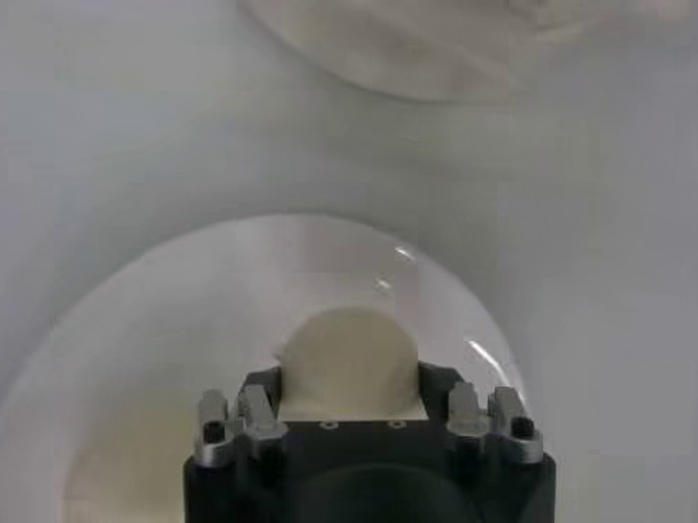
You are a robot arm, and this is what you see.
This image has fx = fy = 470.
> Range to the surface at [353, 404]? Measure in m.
It's 0.220 m away.
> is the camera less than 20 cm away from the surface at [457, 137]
no
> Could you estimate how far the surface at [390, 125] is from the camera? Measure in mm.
Depth: 295 mm.
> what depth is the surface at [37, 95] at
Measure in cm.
Estimated at 23.6 cm.
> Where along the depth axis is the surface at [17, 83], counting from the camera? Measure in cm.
It's about 23.4 cm away.
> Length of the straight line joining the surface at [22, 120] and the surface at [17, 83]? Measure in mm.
Approximately 19 mm.
